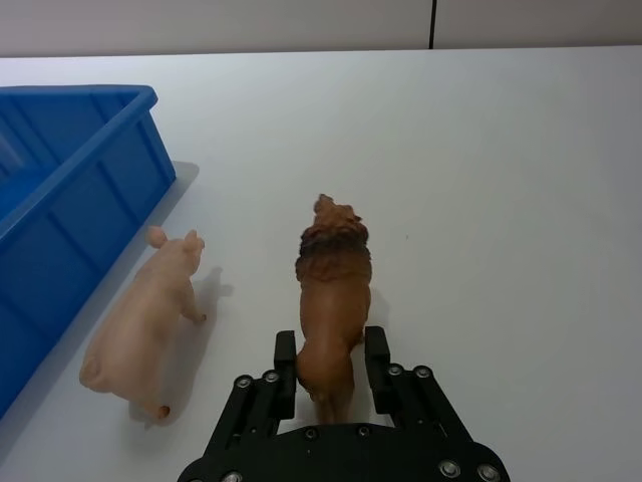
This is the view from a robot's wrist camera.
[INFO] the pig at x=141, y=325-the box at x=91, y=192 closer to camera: The pig
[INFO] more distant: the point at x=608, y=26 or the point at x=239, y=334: The point at x=608, y=26
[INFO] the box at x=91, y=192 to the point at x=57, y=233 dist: 0.033 meters
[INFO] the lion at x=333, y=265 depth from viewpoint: 0.169 meters
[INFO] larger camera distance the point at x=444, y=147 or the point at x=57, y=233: The point at x=444, y=147
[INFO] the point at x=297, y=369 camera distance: 0.154 meters
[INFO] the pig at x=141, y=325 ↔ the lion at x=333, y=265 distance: 0.087 meters
